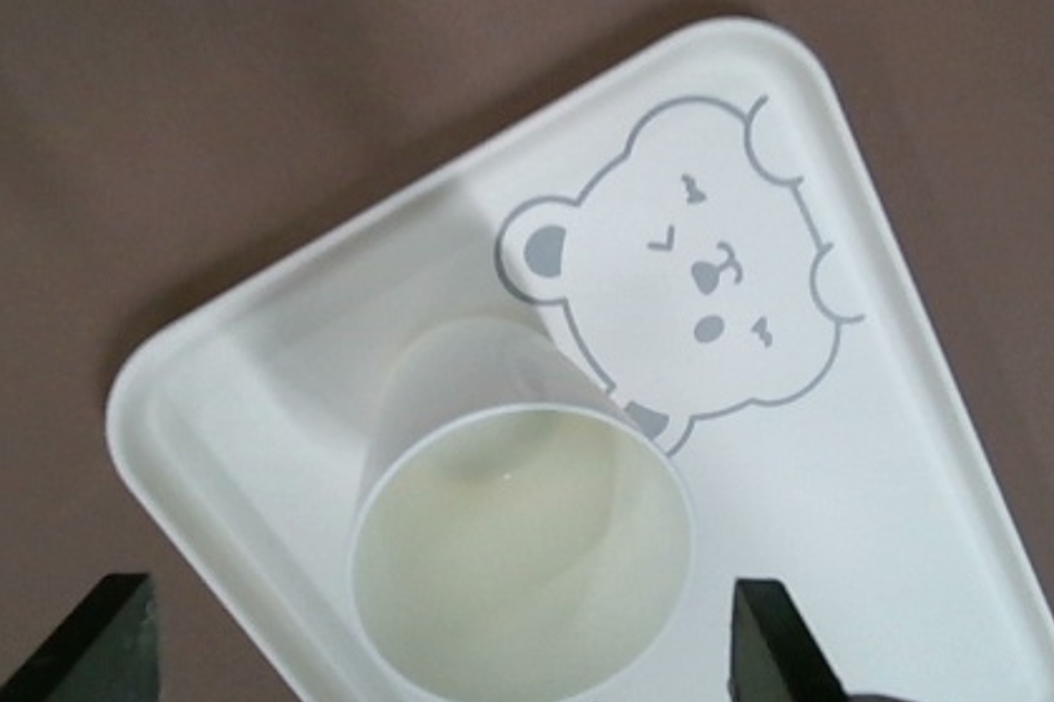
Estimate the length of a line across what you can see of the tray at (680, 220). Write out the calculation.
True size ≈ 22.3 cm
Edges: (265, 652), (947, 367)
Size in the image = √((947 − 265)² + (652 − 367)²) = 739 px
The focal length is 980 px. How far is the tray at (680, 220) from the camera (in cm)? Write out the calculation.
Depth = focal length × true size / size in the image = 980 × 22.3 / 739 = 29.6 cm
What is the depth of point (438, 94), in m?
0.26
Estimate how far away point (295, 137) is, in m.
0.26
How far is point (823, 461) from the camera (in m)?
0.31
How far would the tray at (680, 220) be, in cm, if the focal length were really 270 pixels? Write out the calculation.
Depth = focal length × true size / size in the image = 270 × 22.3 / 739 = 8.1 cm
